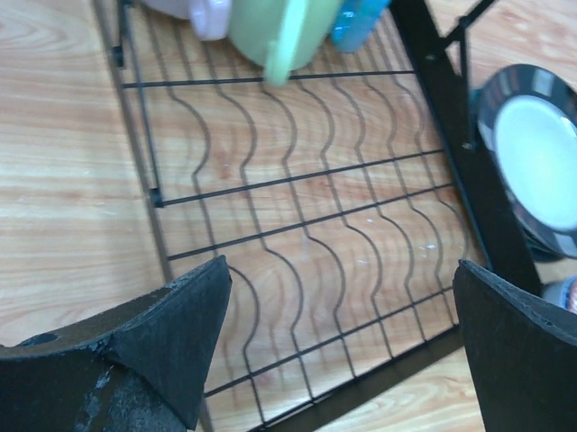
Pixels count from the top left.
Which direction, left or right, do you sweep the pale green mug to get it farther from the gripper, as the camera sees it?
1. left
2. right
1.
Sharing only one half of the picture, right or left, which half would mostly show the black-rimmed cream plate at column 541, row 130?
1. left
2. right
2.
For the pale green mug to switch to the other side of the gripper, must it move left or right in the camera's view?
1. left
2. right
2.
